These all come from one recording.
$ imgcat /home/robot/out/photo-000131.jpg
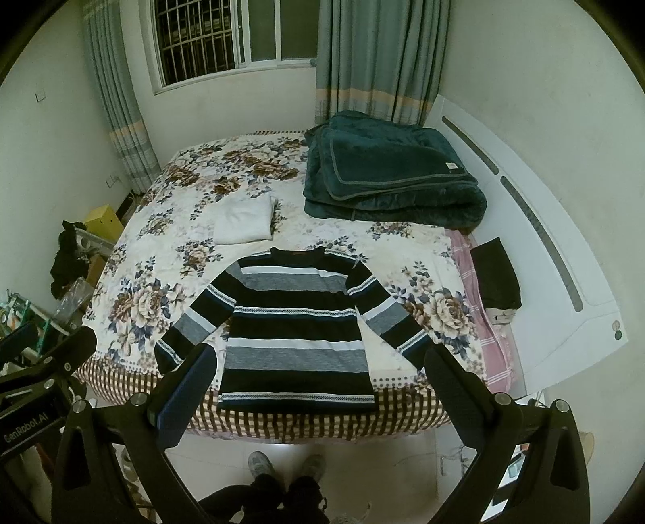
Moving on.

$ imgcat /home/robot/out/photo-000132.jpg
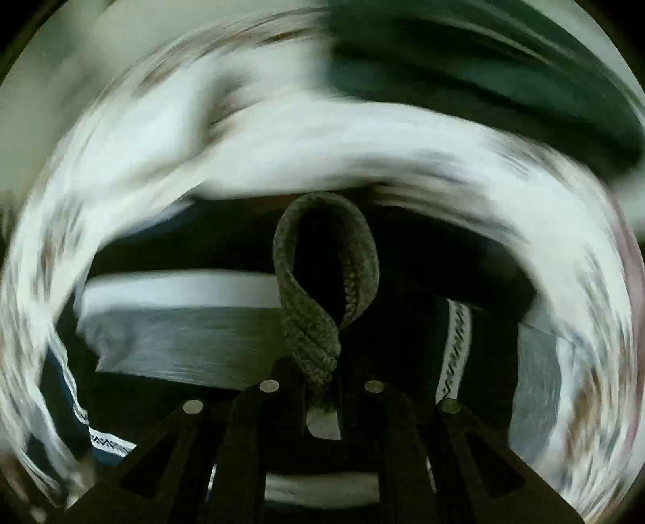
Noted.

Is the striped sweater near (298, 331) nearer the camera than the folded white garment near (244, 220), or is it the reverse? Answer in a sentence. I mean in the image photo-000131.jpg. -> Of the striped sweater near (298, 331) and the folded white garment near (244, 220), the shallower in depth is the striped sweater.
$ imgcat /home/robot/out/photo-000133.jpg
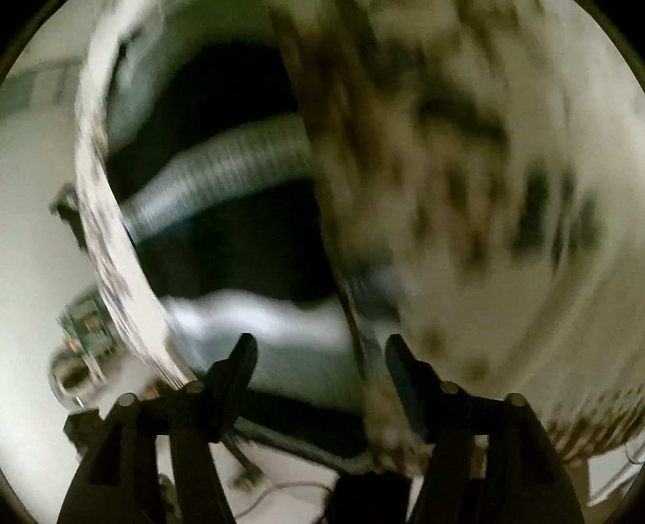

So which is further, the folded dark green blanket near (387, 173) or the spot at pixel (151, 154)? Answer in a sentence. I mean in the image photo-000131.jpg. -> Comparing how far the folded dark green blanket near (387, 173) and the spot at pixel (151, 154) are from the camera, the farther is the spot at pixel (151, 154).
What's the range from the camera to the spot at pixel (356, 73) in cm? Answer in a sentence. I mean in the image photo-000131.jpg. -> The depth of the spot at pixel (356, 73) is 132.7 cm.
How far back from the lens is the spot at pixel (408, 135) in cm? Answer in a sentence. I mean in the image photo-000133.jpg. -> The spot at pixel (408, 135) has a depth from the camera of 10.8 cm.
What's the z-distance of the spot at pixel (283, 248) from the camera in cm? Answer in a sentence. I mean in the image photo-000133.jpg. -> Measured from the camera, the spot at pixel (283, 248) is 16.2 cm away.
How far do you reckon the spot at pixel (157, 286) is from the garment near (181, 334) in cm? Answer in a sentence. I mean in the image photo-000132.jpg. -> The real-world distance between the spot at pixel (157, 286) and the garment near (181, 334) is approximately 3.8 cm.
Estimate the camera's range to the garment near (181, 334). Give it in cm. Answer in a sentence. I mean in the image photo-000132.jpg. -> The estimated depth of the garment near (181, 334) from the camera is 12.3 cm.
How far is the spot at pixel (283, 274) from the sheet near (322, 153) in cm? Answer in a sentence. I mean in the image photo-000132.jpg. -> In the real scene, the spot at pixel (283, 274) and the sheet near (322, 153) are separated by 12.8 cm, point to point.
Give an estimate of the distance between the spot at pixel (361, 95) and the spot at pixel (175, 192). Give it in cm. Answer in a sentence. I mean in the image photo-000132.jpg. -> The Euclidean distance from the spot at pixel (361, 95) to the spot at pixel (175, 192) measures 21.2 cm.
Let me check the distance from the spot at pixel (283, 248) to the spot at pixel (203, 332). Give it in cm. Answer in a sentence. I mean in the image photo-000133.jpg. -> Taking depth into account, the spot at pixel (283, 248) and the spot at pixel (203, 332) are 16.0 cm apart.
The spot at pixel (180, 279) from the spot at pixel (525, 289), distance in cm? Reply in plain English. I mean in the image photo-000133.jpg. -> Straight-line distance, the spot at pixel (180, 279) to the spot at pixel (525, 289): 29.5 cm.
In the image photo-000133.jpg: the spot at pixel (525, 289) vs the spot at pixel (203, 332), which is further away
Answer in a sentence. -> As for the spot at pixel (525, 289) and the spot at pixel (203, 332), the farther away is the spot at pixel (203, 332).
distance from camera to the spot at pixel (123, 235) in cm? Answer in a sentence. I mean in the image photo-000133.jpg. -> The photo places the spot at pixel (123, 235) at a depth of 32.9 cm.
